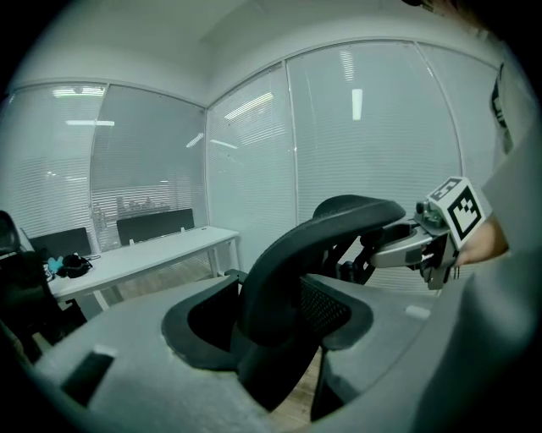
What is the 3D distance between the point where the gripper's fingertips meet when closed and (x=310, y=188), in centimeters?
86.7

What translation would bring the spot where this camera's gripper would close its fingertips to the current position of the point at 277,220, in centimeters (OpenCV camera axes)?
(4.0, 0.3, 95.7)

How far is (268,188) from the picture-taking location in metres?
1.067

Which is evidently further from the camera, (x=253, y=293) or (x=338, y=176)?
(x=338, y=176)

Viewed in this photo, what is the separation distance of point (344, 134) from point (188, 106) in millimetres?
1829

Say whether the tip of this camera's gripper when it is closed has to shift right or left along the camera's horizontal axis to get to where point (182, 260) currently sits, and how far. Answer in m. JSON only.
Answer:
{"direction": "left", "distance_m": 0.670}

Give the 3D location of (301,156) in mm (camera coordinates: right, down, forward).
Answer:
(219, -424, 895)

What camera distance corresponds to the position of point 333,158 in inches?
31.01

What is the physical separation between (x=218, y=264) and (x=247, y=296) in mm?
1854

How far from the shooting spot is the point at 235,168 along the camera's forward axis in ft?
4.015

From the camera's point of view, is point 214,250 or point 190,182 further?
point 214,250

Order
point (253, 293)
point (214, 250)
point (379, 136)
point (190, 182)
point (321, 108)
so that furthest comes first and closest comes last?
point (214, 250) → point (190, 182) → point (321, 108) → point (379, 136) → point (253, 293)

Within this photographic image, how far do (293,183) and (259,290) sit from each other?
3.062 feet

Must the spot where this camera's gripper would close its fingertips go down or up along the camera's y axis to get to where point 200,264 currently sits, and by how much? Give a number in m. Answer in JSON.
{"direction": "down", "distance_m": 0.652}

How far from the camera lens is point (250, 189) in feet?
3.818

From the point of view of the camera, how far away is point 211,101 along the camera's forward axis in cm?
128.1

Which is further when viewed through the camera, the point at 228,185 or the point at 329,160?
the point at 228,185

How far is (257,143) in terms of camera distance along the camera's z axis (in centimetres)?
106.0

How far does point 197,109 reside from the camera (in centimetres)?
129.0

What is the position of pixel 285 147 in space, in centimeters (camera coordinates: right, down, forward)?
(11.2, -52.2, 93.9)

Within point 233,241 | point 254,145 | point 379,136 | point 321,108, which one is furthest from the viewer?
point 233,241

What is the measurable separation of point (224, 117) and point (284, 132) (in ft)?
2.738

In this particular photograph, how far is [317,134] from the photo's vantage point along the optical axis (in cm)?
80.8

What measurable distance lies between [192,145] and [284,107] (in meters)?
1.182

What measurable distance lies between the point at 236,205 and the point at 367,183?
1142mm

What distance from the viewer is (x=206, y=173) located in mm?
1492

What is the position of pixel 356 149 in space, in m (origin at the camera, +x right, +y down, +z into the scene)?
(0.562, -0.426, 0.700)
